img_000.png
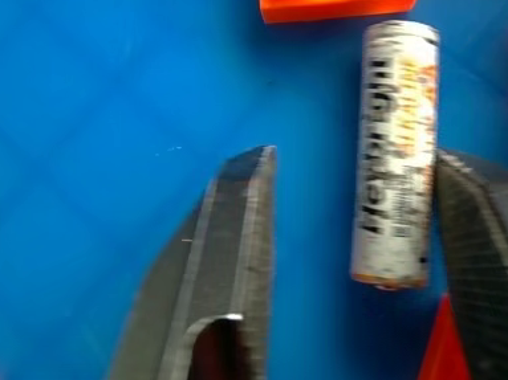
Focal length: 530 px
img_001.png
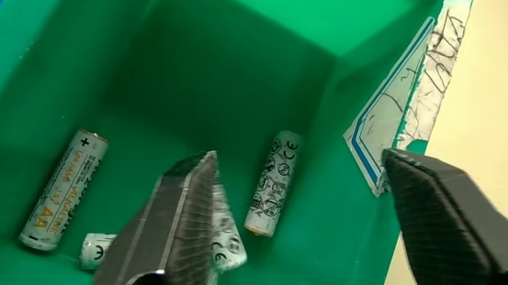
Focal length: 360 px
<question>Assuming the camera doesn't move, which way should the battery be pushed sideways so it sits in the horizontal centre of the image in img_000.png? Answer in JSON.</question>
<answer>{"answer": "left"}</answer>
